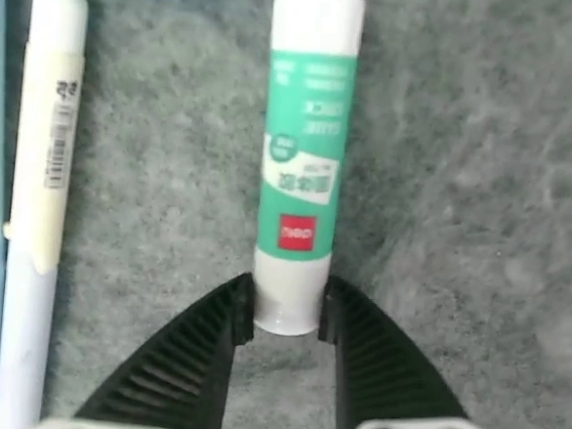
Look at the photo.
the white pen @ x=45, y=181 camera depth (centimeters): 11.3
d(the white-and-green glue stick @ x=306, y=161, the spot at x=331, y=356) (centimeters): 6.6
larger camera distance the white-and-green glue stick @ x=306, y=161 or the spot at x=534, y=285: spot at x=534, y=285
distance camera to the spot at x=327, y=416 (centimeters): 14.2
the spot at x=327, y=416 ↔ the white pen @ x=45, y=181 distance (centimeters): 10.8
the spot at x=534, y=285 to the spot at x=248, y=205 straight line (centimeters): 8.6
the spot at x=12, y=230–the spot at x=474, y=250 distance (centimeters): 12.5
